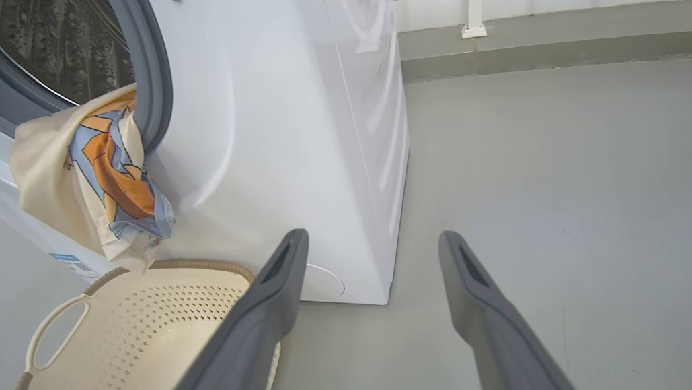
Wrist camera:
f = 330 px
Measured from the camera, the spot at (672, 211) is 439 mm away.
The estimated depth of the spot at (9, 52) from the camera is 398 mm.
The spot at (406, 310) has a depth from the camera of 456 mm.
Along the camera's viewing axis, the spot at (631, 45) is 703 mm out.
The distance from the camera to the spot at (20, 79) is 400 mm.
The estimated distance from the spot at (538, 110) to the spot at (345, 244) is 568 mm.
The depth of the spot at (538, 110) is 679 mm.
